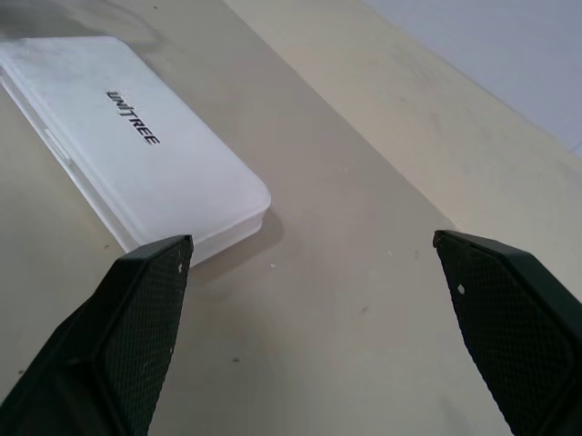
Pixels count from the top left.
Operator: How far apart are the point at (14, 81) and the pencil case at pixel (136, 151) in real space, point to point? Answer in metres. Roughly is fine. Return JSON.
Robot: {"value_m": 0.09}
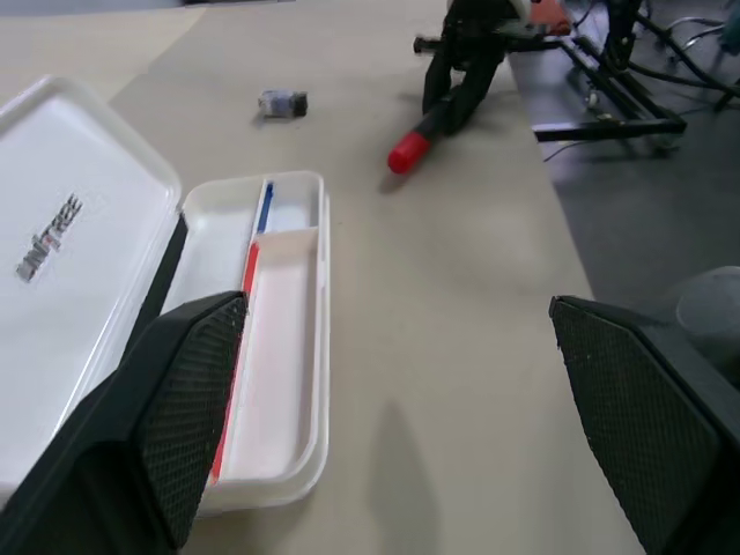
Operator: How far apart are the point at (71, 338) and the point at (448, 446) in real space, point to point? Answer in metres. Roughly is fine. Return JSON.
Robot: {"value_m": 0.14}
